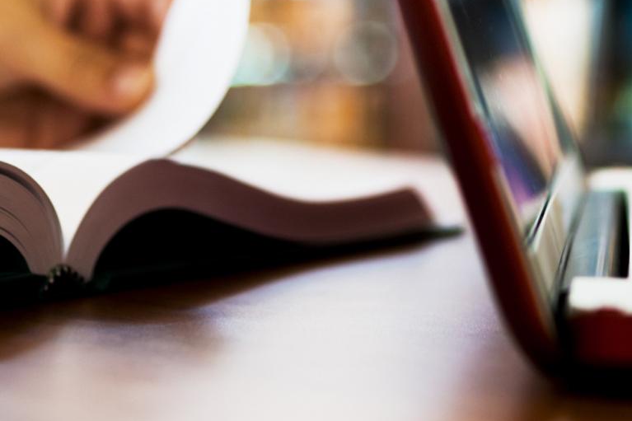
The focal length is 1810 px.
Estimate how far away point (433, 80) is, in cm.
56.8
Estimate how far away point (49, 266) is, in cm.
70.2
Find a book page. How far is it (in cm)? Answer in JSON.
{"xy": [193, 43], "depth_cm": 84.5}
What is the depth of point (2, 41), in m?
0.90
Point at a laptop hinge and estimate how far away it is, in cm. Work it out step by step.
Pixel: (597, 239)
Edges: (564, 292), (614, 192)
Apparent size = √((614 - 564)² + (292 - 192)²) = 112 px
True size ≈ 4.5 cm
Depth = focal length × true size / apparent size = 1810 × 4.5 / 112 = 72.7 cm
